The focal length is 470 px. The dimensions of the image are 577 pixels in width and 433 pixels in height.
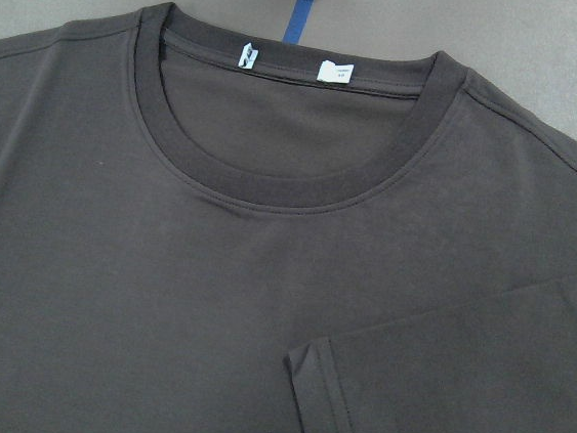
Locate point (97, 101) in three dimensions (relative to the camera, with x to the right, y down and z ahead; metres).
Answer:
(-0.117, -0.071, 0.291)

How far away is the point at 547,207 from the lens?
0.24 metres

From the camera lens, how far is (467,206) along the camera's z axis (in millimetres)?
246

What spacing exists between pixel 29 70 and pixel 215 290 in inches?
7.58

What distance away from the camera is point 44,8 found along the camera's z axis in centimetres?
31.5

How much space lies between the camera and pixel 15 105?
0.30 metres

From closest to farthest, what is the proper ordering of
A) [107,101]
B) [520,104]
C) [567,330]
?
[567,330], [520,104], [107,101]

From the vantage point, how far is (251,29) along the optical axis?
29.0 cm

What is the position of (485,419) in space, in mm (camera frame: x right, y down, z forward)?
(90, 93, 218)

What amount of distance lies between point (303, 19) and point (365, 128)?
8.2 centimetres

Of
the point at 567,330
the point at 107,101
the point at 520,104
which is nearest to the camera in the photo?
the point at 567,330

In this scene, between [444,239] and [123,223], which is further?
[123,223]

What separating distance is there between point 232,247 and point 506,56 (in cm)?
18.7

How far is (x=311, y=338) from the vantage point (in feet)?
0.78

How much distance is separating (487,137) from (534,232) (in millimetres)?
56

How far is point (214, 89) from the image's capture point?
0.28 m

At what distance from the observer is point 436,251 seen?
24.2 cm

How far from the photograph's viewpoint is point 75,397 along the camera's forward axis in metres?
0.24

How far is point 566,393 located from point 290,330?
0.13 meters

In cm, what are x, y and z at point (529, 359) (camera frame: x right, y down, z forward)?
(11.3, 6.7, 22.3)

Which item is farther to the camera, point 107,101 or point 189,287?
point 107,101

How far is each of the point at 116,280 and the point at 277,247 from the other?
0.294 ft

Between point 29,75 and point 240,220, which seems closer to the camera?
point 240,220
